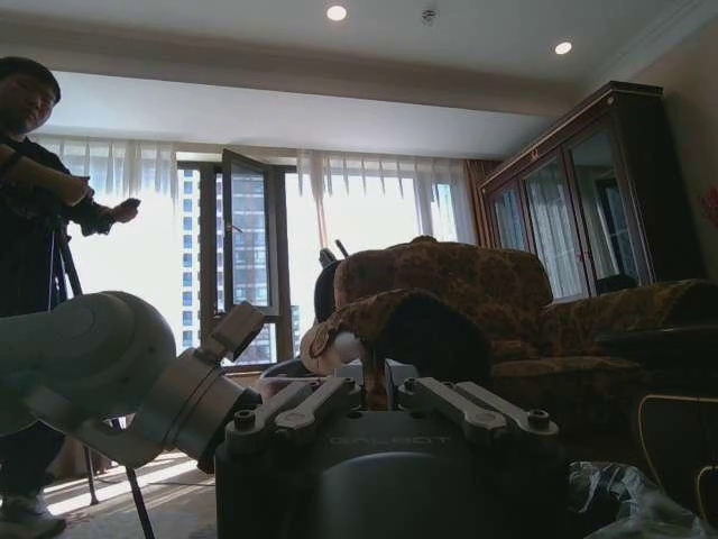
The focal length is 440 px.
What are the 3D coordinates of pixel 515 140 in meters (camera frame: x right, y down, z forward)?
(1.411, -1.148, 3.823)

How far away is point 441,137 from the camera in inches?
145.09

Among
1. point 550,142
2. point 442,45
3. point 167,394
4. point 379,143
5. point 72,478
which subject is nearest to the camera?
point 167,394

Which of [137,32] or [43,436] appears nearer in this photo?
[43,436]

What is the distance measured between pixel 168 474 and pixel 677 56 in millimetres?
3823

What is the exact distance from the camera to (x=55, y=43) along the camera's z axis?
8.272 ft

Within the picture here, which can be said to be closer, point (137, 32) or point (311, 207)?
point (137, 32)

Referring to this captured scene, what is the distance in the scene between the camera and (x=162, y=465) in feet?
8.108

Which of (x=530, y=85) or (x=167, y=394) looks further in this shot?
(x=530, y=85)

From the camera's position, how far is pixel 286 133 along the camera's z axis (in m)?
3.435

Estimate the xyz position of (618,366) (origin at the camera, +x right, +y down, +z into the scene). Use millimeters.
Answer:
(695, 248, 1143)

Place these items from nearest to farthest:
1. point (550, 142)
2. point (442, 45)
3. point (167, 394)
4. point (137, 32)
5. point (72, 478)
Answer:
point (167, 394)
point (72, 478)
point (137, 32)
point (442, 45)
point (550, 142)

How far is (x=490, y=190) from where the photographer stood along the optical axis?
3951 millimetres

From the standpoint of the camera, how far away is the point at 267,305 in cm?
362.1

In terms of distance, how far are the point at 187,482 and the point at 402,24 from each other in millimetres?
2796

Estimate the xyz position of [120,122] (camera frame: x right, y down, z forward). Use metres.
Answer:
(-1.679, -1.075, 3.134)

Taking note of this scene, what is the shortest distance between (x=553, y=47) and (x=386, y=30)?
1195 mm

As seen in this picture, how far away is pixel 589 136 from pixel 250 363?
295.6 centimetres

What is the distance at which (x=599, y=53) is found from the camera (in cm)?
307.1

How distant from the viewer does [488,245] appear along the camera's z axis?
13.106 ft

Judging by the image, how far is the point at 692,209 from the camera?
2.621m

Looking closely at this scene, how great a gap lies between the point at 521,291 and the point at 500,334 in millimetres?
320

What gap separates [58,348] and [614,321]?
156.7 cm
